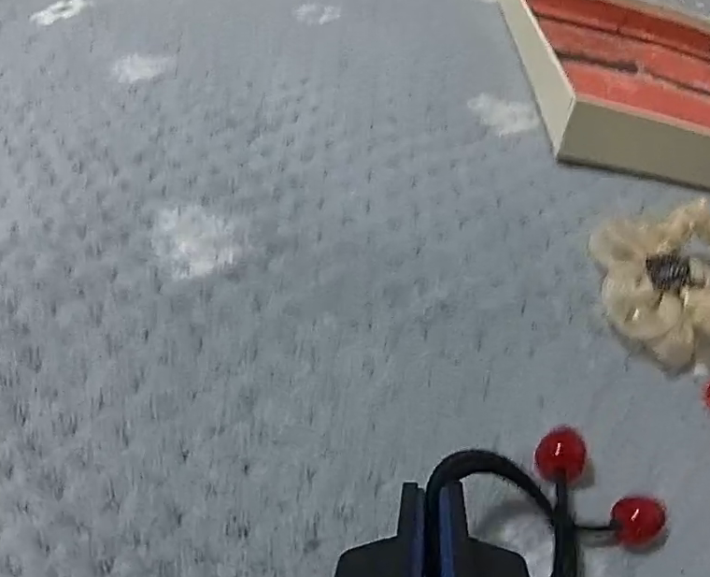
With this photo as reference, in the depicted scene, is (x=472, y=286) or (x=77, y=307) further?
(x=472, y=286)

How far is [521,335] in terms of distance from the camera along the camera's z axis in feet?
0.617

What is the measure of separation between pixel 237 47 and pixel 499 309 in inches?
9.03

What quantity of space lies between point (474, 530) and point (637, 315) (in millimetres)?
100

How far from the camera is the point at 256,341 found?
0.177 meters

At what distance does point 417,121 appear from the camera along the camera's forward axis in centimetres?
27.3

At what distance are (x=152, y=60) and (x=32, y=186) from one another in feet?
0.398

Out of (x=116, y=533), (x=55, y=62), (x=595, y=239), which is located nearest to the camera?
(x=116, y=533)

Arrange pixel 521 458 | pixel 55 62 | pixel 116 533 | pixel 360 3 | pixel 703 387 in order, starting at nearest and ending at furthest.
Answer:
1. pixel 116 533
2. pixel 521 458
3. pixel 703 387
4. pixel 55 62
5. pixel 360 3

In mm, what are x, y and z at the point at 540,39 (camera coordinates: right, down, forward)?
(98, -142, 291)

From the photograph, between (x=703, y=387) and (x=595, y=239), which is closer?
(x=703, y=387)

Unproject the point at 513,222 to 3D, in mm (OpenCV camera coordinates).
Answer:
(64, -28, 228)

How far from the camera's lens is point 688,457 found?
15.8 cm

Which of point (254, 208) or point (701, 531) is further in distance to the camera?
point (254, 208)

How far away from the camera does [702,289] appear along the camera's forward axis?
0.183 m

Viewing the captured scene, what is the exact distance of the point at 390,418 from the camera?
16.2 centimetres

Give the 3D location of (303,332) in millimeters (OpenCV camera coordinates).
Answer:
(-16, 14, 181)

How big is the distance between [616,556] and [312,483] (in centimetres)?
8.7

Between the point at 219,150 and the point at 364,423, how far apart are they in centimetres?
14.3

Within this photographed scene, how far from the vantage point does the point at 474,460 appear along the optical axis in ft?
0.455

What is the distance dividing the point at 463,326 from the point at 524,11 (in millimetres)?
242

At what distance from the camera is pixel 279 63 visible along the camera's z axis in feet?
1.002

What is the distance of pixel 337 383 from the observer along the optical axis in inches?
6.64
